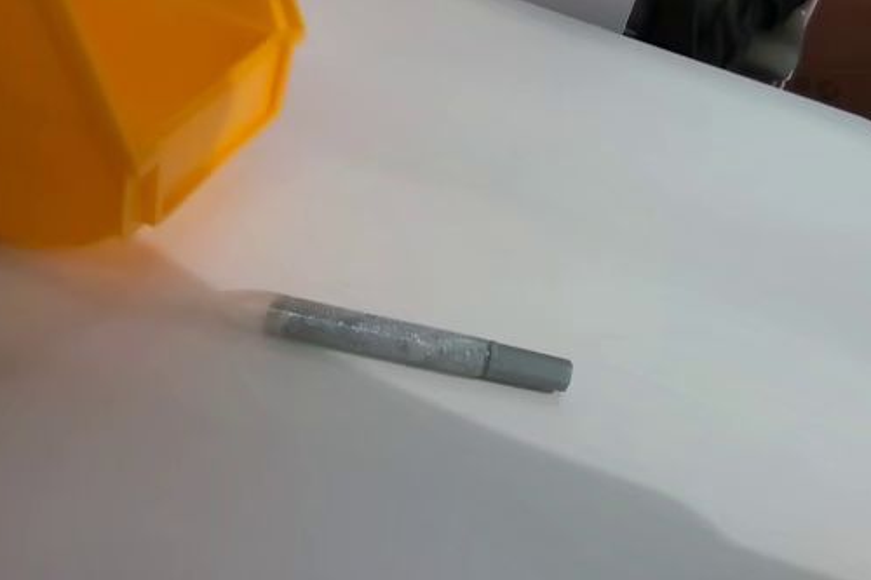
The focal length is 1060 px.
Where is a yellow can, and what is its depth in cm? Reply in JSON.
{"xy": [89, 74], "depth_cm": 31.0}
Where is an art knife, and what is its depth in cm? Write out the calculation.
Position in the image: (418, 345)
Endpoints: (265, 313), (570, 379)
Size in pixels = sqrt((570 - 265)^2 + (379 - 313)^2) = 312 px
Physical size: about 11.2 cm
Distance = focal length * physical size / size in pixels = 1060 * 11.2 / 312 = 38.1 cm
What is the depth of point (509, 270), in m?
0.450
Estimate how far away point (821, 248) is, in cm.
54.9
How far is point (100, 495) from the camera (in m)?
0.301
